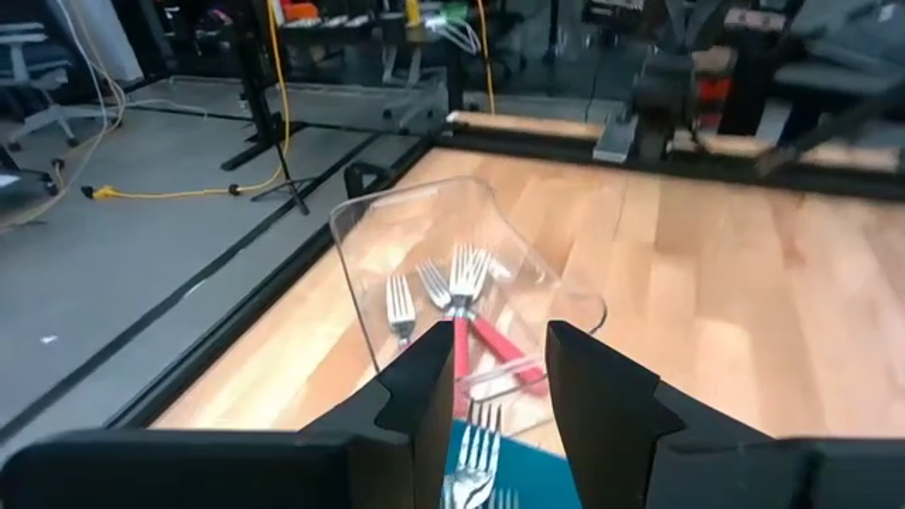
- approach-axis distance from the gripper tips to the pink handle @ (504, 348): 11 inches.
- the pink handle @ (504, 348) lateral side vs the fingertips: Right.
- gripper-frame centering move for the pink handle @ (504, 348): 1 inch right and 7 inches down.
